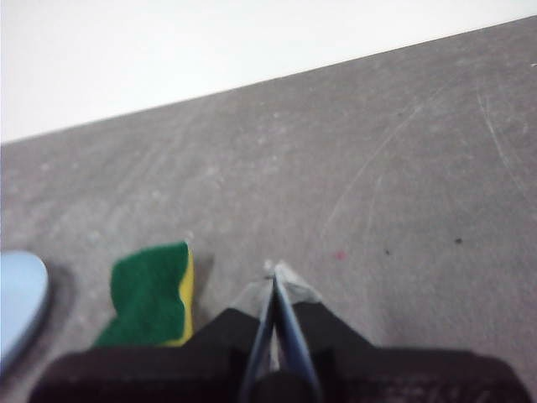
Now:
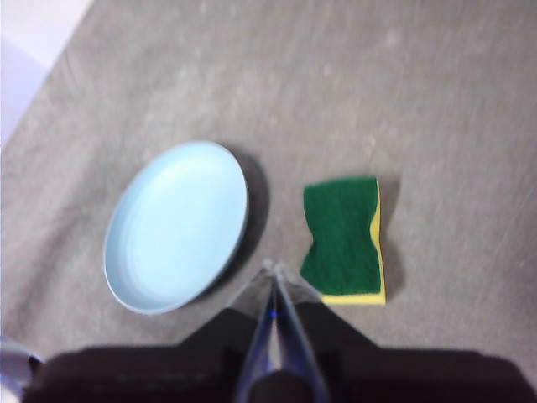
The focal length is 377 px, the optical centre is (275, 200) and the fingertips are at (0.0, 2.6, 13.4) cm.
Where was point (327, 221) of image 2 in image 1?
[133, 285]
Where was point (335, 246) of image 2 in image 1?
[139, 305]
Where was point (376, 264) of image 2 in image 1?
[181, 317]
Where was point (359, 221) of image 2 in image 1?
[167, 280]
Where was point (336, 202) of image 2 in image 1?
[144, 266]
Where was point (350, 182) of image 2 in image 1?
[161, 249]
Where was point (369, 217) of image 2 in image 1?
[179, 277]
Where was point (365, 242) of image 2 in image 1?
[172, 296]
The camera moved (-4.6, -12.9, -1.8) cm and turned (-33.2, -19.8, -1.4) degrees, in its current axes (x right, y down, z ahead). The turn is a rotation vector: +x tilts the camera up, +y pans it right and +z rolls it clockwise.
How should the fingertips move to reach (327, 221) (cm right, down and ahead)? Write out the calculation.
Same point in image 1: (133, 285)
Lens distortion: small
Corrected for the turn = (133, 285) rotated by (33.2, 19.8, 1.4) degrees = (271, 57)
Disparity in y = 57 - 221 = -164 px
Pixels from centre = 57 - 200 = -143 px
Depth = (focal length * move down - pixels from centre * move ahead) / disparity = (377 * (-12.9) - (-143) * (-1.8)) / (-164) = (-4863.3 - 257.4) / (-164) = -5120.7 / (-164) = 31.2 cm
Right of the camera = (x - centre x) * depth / focal length = (327 - 275) * 31.2 / 377 = 4.3 cm
Down from the camera = (y - centre y) * depth / focal length = (221 - 200) * 31.2 / 377 = 1.7 cm
Offset = (right, down, depth) - fingertips = (4.3, 1.7, 31.2) - (0.0, 2.6, 13.4) = (4.3, -0.9, 17.8) cm
Between the fingers? no
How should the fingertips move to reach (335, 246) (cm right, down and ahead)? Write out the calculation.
Same point in image 1: (139, 305)
Lens distortion: small
Corrected for the turn = (139, 305) rotated by (33.2, 19.8, 1.4) degrees = (278, 77)
Disparity in y = 77 - 246 = -169 px
Pixels from centre = 77 - 200 = -123 px
Depth = (focal length * move down - pixels from centre * move ahead) / disparity = (377 * (-12.9) - (-123) * (-1.8)) / (-169) = (-4863.3 - 221.4) / (-169) = -5084.7 / (-169) = 30.1 cm
Right of the camera = (x - centre x) * depth / focal length = (335 - 275) * 30.1 / 377 = 4.8 cm
Down from the camera = (y - centre y) * depth / focal length = (246 - 200) * 30.1 / 377 = 3.7 cm
Offset = (right, down, depth) - fingertips = (4.8, 3.7, 30.1) - (0.0, 2.6, 13.4) = (4.8, 1.1, 16.7) cm
Between the fingers? no
